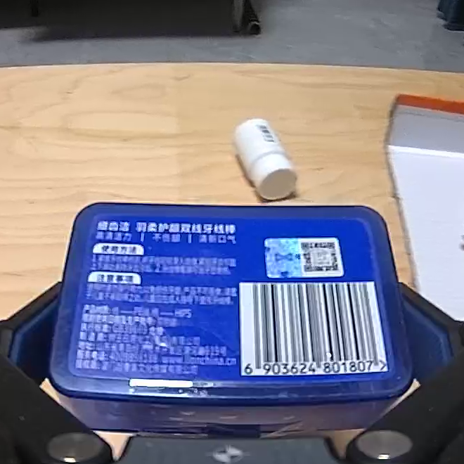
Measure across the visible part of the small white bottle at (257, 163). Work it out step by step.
Physical span ≈ 2.9 cm
Endpoints: (244, 171), (283, 149)
Span in the image = √((283 − 244)² + (171 − 149)²) = 45 px
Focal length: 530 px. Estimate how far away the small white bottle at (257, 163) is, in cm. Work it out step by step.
Depth = focal length × physical span ÷ span in the image = 530 × 2.9 ÷ 45 = 34.2 cm
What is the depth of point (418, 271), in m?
0.30
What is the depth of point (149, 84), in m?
0.45
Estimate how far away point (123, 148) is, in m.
0.38
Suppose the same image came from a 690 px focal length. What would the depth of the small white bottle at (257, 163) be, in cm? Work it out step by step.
Depth = focal length × physical span ÷ span in the image = 690 × 2.9 ÷ 45 = 44.5 cm
